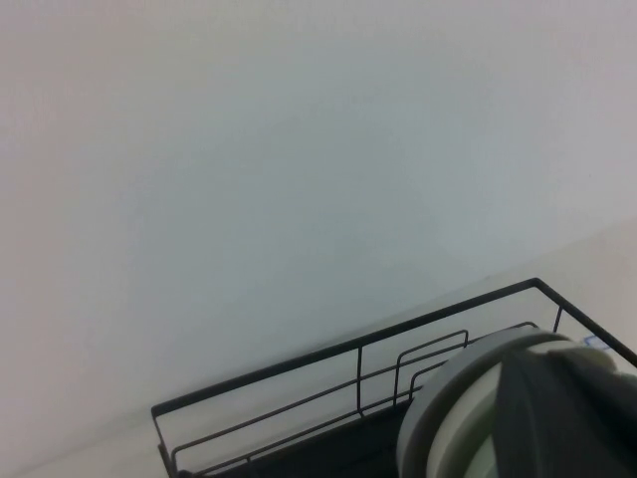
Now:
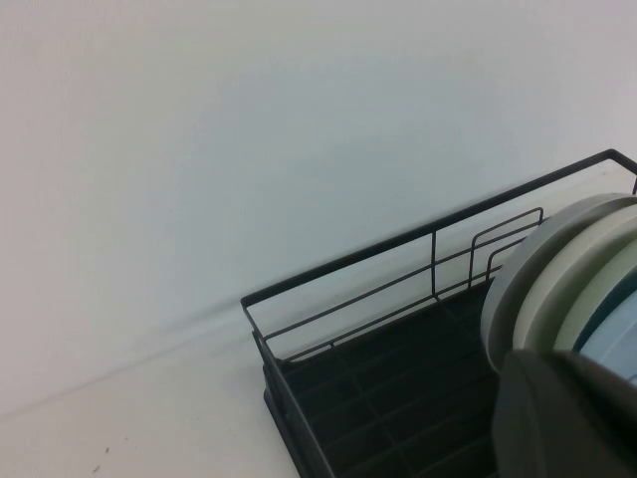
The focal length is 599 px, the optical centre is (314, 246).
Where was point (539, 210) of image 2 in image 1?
[464, 332]
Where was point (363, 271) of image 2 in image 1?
[289, 380]
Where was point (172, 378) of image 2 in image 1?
out of view
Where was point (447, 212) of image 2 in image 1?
[375, 326]
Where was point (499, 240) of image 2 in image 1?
[423, 359]
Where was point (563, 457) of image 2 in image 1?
on the gripper
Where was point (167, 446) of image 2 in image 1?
out of view
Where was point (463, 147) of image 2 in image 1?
[393, 266]
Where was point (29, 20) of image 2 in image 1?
out of view
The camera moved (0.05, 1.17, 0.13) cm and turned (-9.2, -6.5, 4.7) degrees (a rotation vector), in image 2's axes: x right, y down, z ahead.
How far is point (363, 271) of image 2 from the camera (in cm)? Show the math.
In image 1: (289, 380)
Lens distortion: small
With the camera's turn undone = (289, 380) rotated by (9.2, 6.5, -4.7) degrees = (364, 281)
Parallax in y = 281 − 271 = 10 px
Pixels from centre = 281 − 246 = 35 px
Depth = (focal length × move down − pixels from centre × move ahead) ÷ parallax = (599 × 1.17 − 35 × 0.13) ÷ 10 = (700.83 − 4.55) ÷ 10 = 696.28 ÷ 10 = 69.6 cm
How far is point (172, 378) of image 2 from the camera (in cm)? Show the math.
In image 1: out of view, so can't triangulate
Depth ≈ 62.4 cm
